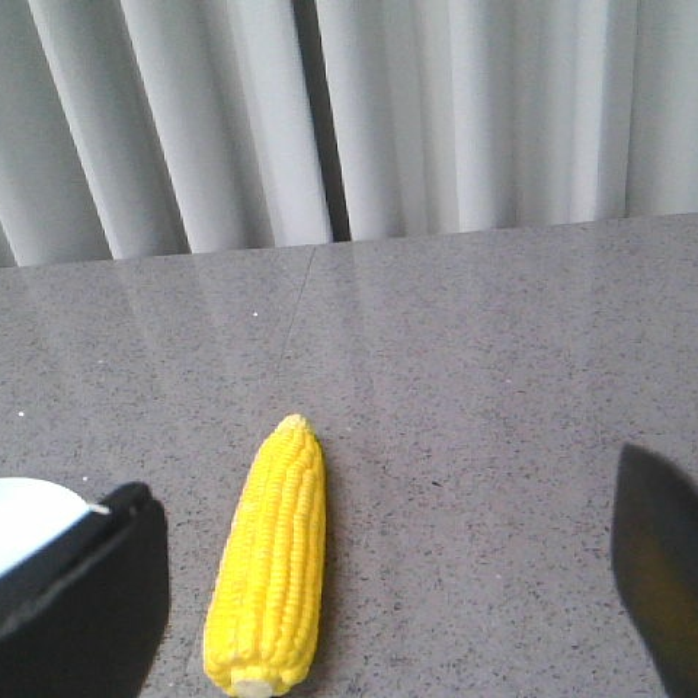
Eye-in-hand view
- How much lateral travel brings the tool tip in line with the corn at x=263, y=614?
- The arm's lateral step to align the jaws with the corn at x=263, y=614 is 5.6 centimeters left.
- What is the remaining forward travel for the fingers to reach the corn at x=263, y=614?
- Only counting the approach direction, the corn at x=263, y=614 is forward of the fingertip plane by 15.7 centimeters.
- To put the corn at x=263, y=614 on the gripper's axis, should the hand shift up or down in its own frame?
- For pointing at the corn at x=263, y=614, the required vertical shift in gripper coordinates is down.
